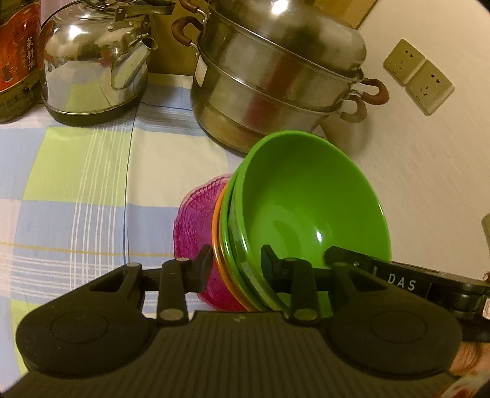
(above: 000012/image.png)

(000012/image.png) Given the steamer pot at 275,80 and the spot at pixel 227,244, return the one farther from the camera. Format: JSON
{"result": "steamer pot at 275,80"}

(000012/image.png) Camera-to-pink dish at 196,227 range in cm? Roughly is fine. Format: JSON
{"result_cm": 29}

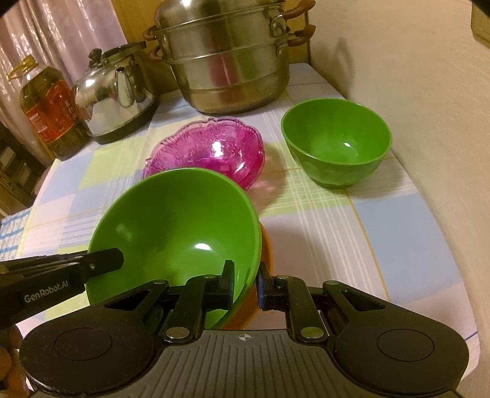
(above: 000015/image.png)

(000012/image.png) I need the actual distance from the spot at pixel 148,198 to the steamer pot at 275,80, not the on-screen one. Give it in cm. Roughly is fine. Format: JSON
{"result_cm": 24}

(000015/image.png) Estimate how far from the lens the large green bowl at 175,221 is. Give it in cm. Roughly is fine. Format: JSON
{"result_cm": 20}

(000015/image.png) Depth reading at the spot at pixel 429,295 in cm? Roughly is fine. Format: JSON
{"result_cm": 19}

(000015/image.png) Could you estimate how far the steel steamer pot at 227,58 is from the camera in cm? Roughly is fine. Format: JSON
{"result_cm": 34}

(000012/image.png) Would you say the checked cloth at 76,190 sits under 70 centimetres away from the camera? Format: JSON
{"result": true}

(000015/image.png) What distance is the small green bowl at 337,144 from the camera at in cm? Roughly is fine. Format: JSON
{"result_cm": 33}

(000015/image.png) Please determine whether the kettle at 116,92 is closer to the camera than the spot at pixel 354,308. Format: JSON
{"result": false}

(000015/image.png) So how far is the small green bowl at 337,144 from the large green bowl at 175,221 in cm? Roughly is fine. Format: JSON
{"result_cm": 27}

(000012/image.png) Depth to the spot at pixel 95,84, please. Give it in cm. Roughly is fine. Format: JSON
{"result_cm": 28}

